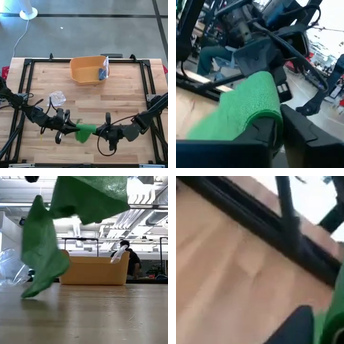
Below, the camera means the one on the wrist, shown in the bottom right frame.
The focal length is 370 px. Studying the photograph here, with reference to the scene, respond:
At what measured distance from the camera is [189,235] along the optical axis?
1.655 feet

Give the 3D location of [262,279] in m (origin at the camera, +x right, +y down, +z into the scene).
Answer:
(0.005, 0.027, 0.525)

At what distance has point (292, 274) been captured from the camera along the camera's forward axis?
57.8 cm

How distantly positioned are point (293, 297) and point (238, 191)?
0.694ft

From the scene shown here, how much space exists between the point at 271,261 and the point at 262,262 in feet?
0.070

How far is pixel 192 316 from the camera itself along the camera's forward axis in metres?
0.409

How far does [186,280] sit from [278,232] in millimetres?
216

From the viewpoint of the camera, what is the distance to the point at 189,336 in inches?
15.33

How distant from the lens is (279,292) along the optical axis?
52.6cm

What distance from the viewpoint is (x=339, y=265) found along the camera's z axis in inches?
25.29

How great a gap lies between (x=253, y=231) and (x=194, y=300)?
8.04 inches

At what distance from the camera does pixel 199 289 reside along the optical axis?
0.445m

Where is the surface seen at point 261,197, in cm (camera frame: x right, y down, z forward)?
(0.4, -11.2, 66.1)

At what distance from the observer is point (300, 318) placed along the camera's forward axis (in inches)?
3.71

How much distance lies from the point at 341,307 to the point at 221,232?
47.1 centimetres

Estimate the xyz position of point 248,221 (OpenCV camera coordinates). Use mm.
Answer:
(-16, -62, 594)

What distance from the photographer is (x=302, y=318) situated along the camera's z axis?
0.308ft
